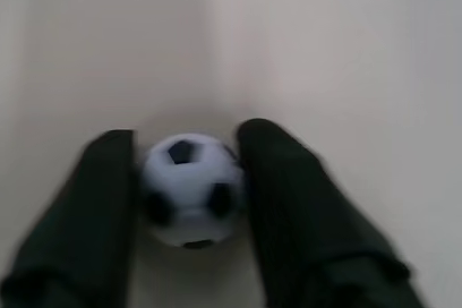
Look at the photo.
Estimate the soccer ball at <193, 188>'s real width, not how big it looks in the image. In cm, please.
1.9 centimeters
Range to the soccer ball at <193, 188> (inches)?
3.1 inches
